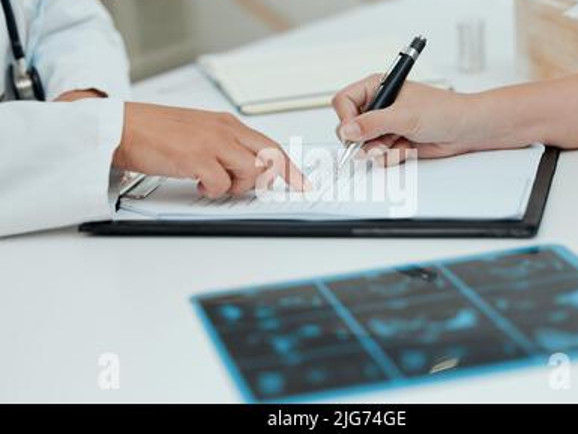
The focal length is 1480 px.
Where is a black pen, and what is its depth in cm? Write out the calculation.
Pixel: (388, 90)
Endpoints: (337, 173), (421, 38)
Size in the image = √((421 - 337)² + (173 - 38)²) = 159 px
Real size ≈ 11.5 cm
Distance = focal length × real size / size in the image = 1480 × 11.5 / 159 = 107.0 cm
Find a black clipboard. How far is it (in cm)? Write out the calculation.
Pixel: (359, 229)
Endpoints: (80, 229), (544, 210)
Size in the image = √((544 - 80)² + (229 - 210)²) = 464 px
Real size ≈ 29.7 cm
Distance = focal length × real size / size in the image = 1480 × 29.7 / 464 = 94.7 cm
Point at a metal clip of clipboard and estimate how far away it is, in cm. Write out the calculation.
Pixel: (140, 185)
Endpoints: (120, 189), (165, 179)
Size in the image = √((165 - 120)² + (189 - 179)²) = 46 px
Real size ≈ 3.3 cm
Distance = focal length × real size / size in the image = 1480 × 3.3 / 46 = 106.2 cm
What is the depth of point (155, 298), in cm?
88.4
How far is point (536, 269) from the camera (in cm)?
86.4
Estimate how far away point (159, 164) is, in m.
1.014
